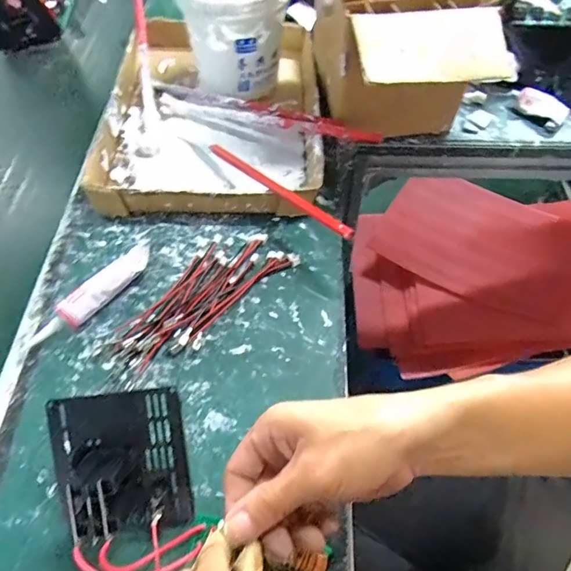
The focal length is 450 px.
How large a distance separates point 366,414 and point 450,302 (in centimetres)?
71.3

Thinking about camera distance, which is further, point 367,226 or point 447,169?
point 367,226

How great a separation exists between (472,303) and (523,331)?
0.334 feet

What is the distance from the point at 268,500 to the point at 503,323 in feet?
2.39

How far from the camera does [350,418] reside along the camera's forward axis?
0.845 feet

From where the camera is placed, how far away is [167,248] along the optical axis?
44.1cm

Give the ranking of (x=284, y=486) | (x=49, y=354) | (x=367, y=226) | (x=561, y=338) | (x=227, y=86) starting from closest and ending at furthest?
(x=284, y=486) < (x=49, y=354) < (x=227, y=86) < (x=561, y=338) < (x=367, y=226)

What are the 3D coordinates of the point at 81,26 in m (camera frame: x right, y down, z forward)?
(-0.324, -0.411, 0.710)

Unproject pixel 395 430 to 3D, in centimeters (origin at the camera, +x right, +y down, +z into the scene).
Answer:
(6.1, 8.1, 24.8)

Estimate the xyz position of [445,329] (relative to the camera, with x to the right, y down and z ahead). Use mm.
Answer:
(317, 87, 885)

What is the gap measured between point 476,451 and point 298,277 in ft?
0.69

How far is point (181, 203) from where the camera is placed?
1.471ft

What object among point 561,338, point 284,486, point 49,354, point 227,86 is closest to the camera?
point 284,486

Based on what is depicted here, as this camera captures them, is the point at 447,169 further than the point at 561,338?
No

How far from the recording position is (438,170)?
0.56 m

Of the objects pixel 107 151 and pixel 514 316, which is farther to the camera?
pixel 514 316

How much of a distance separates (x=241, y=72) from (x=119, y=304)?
0.32 m

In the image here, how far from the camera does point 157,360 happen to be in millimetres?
380

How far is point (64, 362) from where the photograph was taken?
1.241ft

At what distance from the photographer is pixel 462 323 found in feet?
2.85

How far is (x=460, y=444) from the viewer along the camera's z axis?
0.27 meters

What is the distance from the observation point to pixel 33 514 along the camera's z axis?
1.042 ft

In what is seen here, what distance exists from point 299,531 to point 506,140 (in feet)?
1.57
